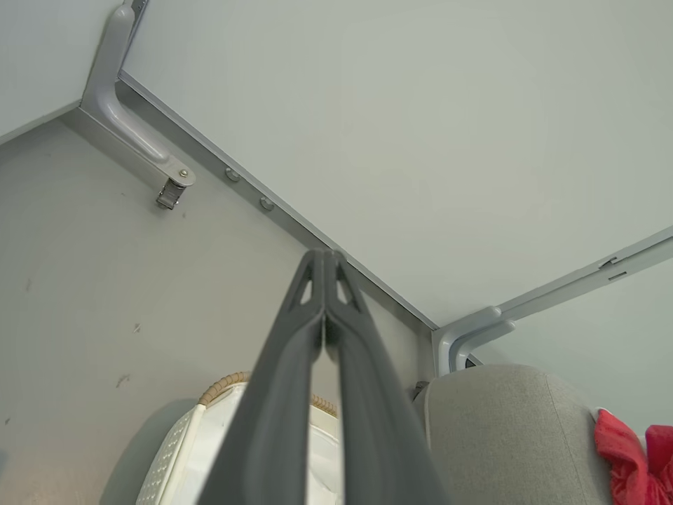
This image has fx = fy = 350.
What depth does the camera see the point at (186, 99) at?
Roughly 0.603 metres.
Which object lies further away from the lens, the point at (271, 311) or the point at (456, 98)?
It would be the point at (271, 311).
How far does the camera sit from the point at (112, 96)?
Looks like 0.495 metres.
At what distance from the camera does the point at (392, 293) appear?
It's roughly 0.865 metres from the lens.
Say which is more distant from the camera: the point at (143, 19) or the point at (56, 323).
It would be the point at (143, 19).
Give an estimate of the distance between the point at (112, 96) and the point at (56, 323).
0.347 metres
